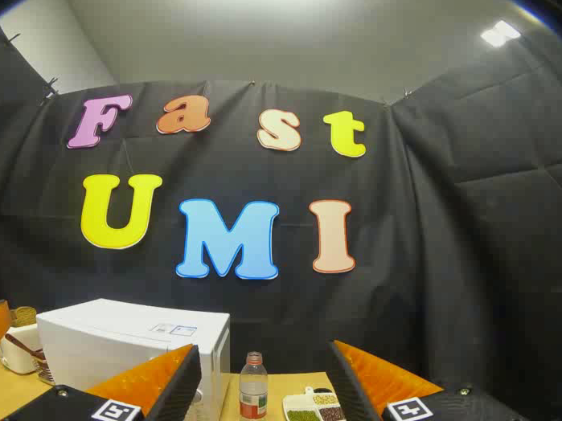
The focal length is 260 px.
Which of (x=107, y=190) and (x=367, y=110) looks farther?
(x=367, y=110)

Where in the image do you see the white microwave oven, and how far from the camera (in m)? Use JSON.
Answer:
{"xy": [125, 351], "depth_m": 0.319}

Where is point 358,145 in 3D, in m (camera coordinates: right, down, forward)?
(0.344, -0.332, 1.085)

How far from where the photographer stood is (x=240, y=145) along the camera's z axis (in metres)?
1.013

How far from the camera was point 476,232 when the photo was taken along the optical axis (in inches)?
24.50

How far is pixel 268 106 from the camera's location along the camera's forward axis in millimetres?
1114

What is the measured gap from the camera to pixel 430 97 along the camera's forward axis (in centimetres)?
85.9

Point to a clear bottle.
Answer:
(252,390)

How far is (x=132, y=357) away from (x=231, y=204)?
68.3cm

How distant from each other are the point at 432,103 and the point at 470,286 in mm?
797

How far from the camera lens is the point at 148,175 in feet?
2.966

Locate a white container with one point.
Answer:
(17,361)

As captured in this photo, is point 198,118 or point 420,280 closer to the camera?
point 420,280

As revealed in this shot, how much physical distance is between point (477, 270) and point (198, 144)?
3.680ft

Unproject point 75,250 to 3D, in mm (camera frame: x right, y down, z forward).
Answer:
(-791, 147, 752)

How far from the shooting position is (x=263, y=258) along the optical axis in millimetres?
878

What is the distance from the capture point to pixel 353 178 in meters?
1.037

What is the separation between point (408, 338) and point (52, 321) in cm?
110.6

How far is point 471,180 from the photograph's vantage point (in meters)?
0.657

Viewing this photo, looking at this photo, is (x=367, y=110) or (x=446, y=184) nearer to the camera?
(x=446, y=184)
